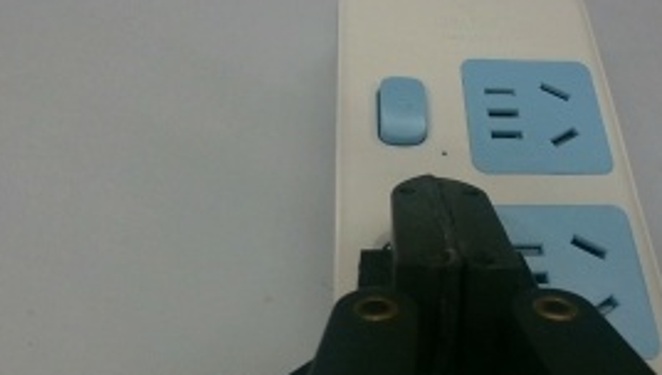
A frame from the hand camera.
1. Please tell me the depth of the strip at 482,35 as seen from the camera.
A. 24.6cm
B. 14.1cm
B
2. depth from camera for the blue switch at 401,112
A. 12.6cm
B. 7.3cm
A
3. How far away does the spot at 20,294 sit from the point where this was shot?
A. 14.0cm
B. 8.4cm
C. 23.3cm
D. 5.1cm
A
